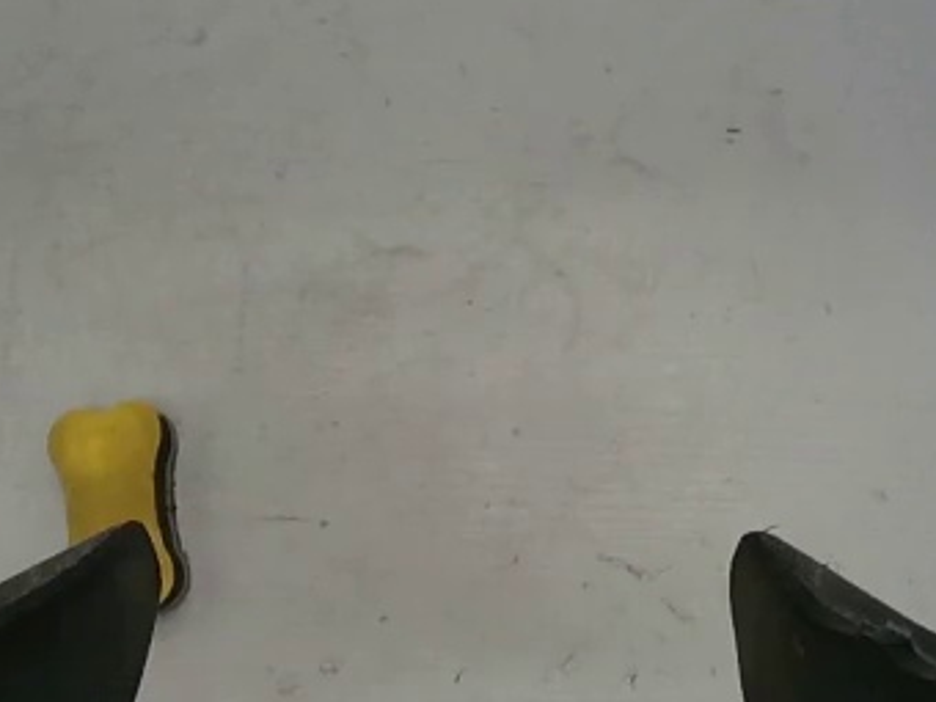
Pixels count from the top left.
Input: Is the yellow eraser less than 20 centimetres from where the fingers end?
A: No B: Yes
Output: A
